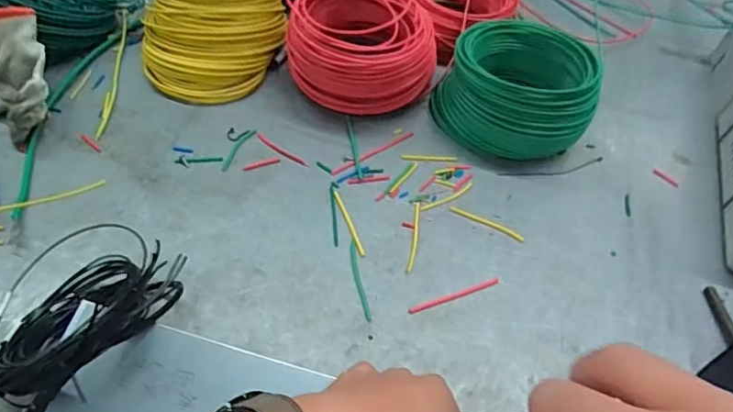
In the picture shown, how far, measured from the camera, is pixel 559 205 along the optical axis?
25.07 inches

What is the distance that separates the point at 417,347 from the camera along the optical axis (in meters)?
0.489

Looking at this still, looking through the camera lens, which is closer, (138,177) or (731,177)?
(138,177)

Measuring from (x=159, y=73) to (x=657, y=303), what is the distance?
63.0cm

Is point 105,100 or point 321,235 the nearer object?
point 321,235

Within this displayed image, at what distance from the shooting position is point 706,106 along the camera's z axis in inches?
31.43

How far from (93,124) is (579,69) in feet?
1.937

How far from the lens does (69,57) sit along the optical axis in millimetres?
676

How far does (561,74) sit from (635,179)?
0.517 ft

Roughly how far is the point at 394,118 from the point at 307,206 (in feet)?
0.634

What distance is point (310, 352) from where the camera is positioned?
1.533ft

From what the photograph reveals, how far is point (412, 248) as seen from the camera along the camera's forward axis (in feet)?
1.852

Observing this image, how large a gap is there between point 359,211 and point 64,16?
0.482 metres

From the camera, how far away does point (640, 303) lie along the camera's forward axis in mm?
554

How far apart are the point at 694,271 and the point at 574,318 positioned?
0.542ft

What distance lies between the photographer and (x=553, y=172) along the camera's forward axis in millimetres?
676

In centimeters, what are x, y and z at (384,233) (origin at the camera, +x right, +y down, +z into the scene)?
(1.8, 3.0, 57.1)

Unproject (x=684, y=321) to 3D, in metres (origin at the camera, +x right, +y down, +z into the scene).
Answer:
(0.315, 0.116, 0.546)

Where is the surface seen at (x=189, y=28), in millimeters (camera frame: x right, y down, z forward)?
(-233, -231, 704)

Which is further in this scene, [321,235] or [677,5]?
[677,5]

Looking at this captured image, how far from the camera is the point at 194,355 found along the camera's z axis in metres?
0.399

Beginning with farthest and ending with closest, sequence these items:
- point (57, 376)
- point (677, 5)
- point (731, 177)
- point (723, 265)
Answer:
point (677, 5) → point (731, 177) → point (723, 265) → point (57, 376)

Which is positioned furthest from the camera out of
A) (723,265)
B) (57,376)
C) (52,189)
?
(723,265)
